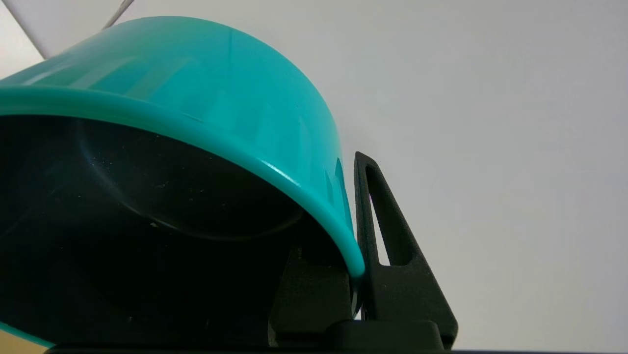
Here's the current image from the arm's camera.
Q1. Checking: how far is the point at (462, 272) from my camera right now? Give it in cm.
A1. 23.7 cm

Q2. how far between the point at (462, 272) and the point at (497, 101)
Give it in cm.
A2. 12.6 cm

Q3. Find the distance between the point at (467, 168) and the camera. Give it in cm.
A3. 20.7 cm

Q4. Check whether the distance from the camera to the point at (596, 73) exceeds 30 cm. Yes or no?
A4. no

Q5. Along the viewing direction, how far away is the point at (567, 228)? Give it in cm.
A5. 20.1 cm

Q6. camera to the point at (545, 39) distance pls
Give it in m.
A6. 0.169 m

